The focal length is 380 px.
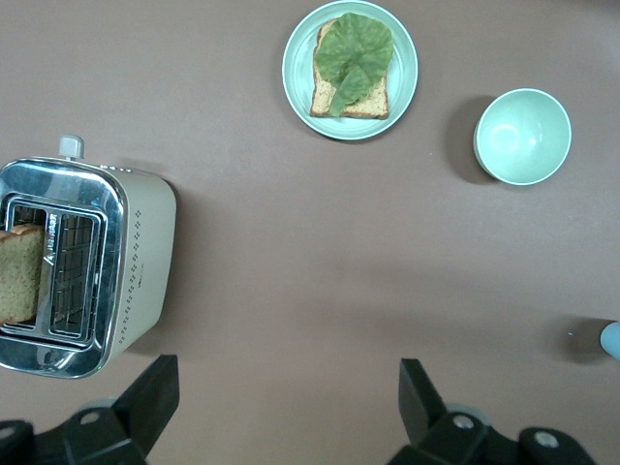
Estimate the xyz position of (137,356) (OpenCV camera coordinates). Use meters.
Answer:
(-0.290, 0.196, 0.614)

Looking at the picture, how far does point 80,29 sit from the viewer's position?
0.563 metres

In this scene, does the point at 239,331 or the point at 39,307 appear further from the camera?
the point at 239,331

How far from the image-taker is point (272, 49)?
567 millimetres

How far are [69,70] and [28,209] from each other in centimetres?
27.1

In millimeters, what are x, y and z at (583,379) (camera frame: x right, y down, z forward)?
(452, 238, 621)

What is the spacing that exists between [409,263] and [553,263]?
0.770 feet

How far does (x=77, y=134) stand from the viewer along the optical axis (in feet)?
1.898

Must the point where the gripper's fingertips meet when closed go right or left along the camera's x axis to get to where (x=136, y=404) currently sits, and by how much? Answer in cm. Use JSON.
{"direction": "left", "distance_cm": 4.5}

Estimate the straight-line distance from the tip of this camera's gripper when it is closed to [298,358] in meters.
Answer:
0.473

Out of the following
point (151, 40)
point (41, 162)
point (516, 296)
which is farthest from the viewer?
point (516, 296)

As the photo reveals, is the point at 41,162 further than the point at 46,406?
No

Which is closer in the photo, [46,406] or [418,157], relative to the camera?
[418,157]

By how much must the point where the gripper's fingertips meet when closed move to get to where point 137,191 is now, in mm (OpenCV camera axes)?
(-204, -118, 291)

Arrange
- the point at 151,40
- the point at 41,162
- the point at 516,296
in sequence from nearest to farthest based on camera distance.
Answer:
the point at 41,162 < the point at 151,40 < the point at 516,296

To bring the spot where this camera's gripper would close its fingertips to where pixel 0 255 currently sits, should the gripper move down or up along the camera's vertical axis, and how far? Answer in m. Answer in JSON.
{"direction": "up", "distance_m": 0.043}

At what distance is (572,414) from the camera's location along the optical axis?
2.057 ft

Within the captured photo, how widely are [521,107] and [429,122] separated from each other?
13.2 cm

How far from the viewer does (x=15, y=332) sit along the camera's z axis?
0.432m

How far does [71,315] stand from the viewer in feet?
1.479

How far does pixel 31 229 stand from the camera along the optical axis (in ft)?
1.360

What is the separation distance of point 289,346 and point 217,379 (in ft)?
0.433

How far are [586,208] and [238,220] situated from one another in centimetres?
55.3

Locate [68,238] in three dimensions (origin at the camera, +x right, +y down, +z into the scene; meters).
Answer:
(-0.286, 0.002, 0.435)

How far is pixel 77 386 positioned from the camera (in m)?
0.619

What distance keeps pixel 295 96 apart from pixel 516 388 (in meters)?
0.595

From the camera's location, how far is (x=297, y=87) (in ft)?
1.848
